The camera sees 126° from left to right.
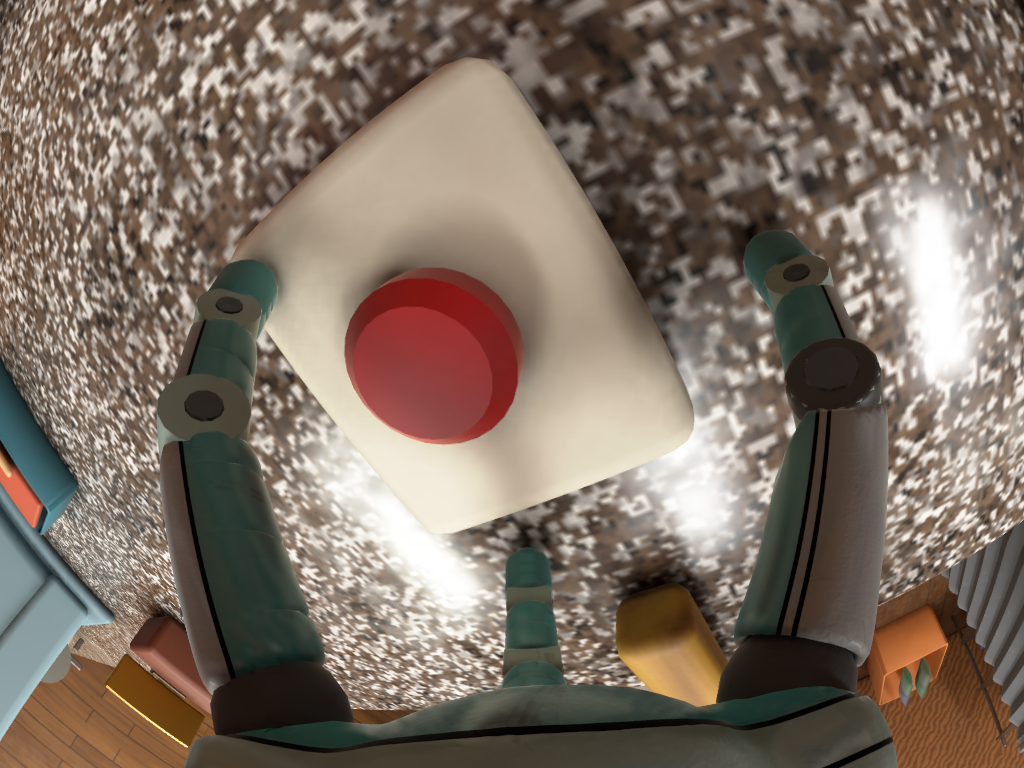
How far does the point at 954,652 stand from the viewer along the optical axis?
1.42 meters

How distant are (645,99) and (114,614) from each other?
0.78m

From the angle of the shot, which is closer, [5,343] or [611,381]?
[611,381]

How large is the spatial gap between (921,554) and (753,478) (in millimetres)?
132

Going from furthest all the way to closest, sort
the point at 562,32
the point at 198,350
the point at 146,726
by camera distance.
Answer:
the point at 146,726, the point at 562,32, the point at 198,350

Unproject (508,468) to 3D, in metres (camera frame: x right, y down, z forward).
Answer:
(-0.001, 0.024, 0.131)

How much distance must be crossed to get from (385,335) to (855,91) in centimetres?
14.9

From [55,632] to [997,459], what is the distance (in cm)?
90.1

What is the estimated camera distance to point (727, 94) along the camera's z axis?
101 millimetres

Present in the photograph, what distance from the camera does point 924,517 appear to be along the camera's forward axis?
152 millimetres

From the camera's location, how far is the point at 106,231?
0.15m

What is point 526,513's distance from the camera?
179 mm

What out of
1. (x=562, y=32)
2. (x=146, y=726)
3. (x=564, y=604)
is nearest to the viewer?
(x=562, y=32)

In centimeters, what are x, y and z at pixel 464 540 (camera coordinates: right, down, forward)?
(-2.1, 6.8, 19.2)

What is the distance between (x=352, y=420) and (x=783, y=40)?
0.17 meters

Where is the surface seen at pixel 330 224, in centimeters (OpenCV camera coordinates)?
(-4.5, -4.0, 10.6)

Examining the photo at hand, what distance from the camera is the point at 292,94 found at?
0.383 feet

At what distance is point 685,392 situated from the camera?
12.1 cm

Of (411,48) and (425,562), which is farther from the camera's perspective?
(425,562)

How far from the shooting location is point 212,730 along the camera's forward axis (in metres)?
1.71

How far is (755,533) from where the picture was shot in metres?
0.17

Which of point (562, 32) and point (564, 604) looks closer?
point (562, 32)

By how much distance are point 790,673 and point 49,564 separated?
773 mm
